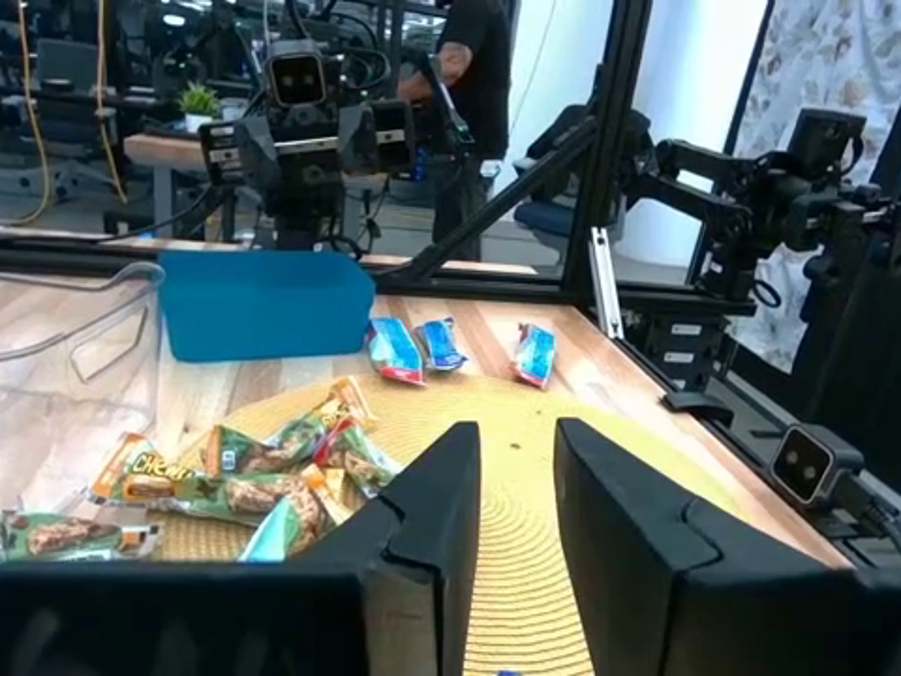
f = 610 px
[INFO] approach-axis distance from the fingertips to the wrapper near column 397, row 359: 0.400 meters.
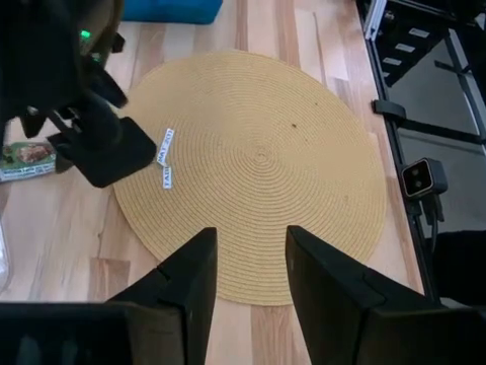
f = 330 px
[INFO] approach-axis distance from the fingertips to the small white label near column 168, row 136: 0.313 meters.
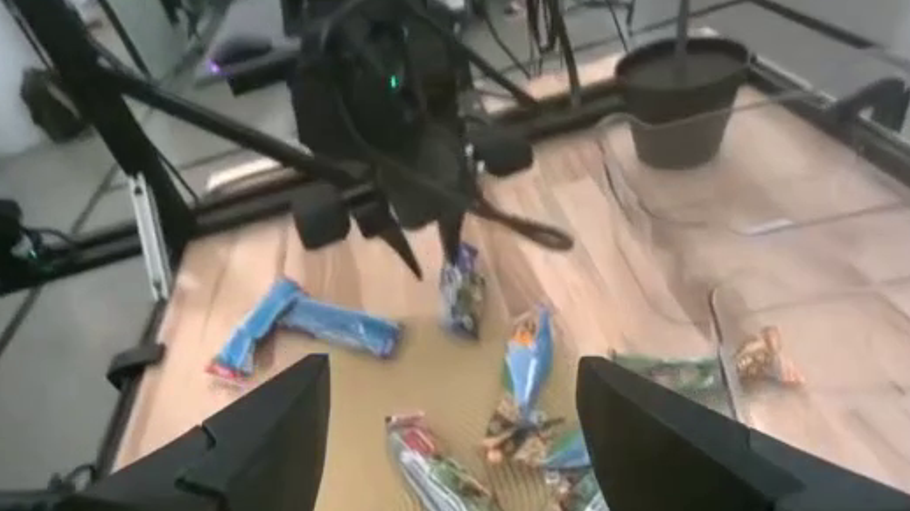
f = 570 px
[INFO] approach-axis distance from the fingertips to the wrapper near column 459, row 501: 0.192 meters.
